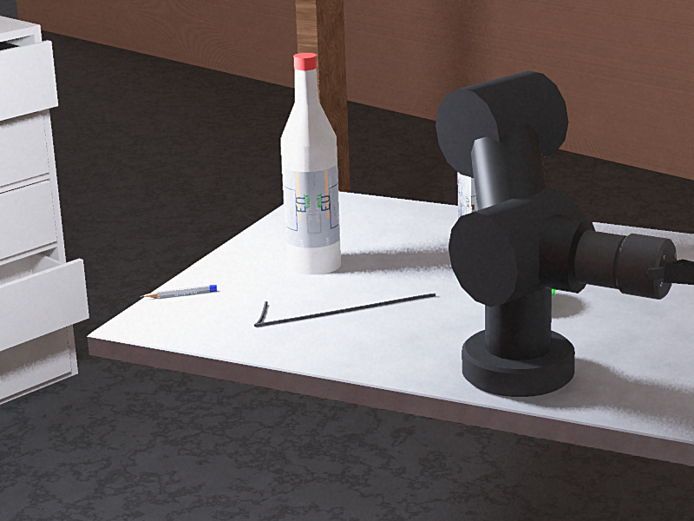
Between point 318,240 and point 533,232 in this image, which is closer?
point 533,232

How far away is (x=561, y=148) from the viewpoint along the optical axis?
15.333ft

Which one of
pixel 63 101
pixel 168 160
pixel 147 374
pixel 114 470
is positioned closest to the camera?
pixel 114 470

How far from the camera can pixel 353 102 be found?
17.298ft

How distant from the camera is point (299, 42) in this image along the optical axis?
328.4 cm

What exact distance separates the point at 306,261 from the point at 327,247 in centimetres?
3.5

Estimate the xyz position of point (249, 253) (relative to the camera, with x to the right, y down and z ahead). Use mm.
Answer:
(-141, -9, 2159)

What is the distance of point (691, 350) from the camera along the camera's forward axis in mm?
1805

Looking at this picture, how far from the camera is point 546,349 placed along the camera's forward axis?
5.658 feet

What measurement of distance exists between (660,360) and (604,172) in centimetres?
272.6

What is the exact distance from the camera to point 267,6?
5.469 meters

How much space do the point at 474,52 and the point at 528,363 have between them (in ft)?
10.556

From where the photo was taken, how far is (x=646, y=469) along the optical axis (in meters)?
2.795

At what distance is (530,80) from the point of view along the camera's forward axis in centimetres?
166.2

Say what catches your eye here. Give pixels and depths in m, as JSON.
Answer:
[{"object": "pencil", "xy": [182, 291], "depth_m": 2.016}]

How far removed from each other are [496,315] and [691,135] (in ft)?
9.092

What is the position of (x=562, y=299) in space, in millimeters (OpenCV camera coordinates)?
(283, 51, 1965)

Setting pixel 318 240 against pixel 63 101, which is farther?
pixel 63 101
